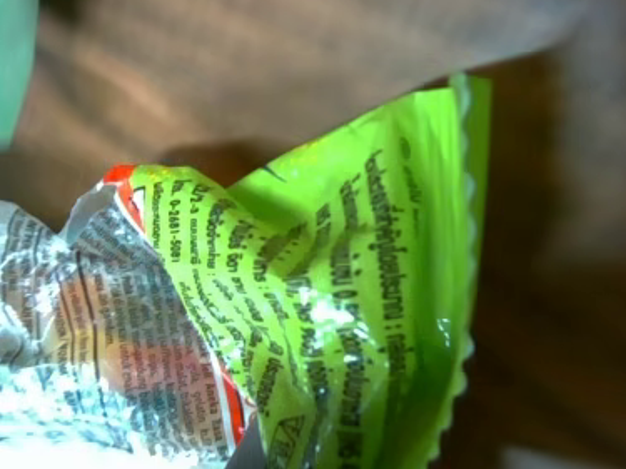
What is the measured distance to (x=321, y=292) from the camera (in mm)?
67

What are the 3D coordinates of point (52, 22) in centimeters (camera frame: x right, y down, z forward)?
(-5.4, -4.4, 11.2)

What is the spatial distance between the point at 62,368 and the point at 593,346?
0.319ft

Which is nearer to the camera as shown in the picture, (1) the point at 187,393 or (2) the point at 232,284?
(2) the point at 232,284

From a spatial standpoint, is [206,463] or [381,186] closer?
[381,186]

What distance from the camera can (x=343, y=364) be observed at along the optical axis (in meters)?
0.07

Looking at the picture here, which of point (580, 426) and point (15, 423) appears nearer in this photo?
point (580, 426)

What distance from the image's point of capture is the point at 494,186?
78mm

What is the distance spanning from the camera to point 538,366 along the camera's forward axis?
0.279ft

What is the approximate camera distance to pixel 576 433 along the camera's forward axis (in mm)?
85

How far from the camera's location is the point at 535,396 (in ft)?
0.28

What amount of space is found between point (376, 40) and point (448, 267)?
0.03m

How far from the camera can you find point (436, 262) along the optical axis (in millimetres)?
67

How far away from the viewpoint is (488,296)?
0.279 ft

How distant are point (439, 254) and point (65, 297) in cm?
7.8

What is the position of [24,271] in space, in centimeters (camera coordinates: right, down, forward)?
(-6.0, 0.8, 11.1)

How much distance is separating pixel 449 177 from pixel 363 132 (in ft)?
0.04

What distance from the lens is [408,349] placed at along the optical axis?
0.218 feet

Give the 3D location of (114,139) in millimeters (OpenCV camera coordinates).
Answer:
(-42, -20, 114)

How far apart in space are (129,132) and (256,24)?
40 mm

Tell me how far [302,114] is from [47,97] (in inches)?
2.60
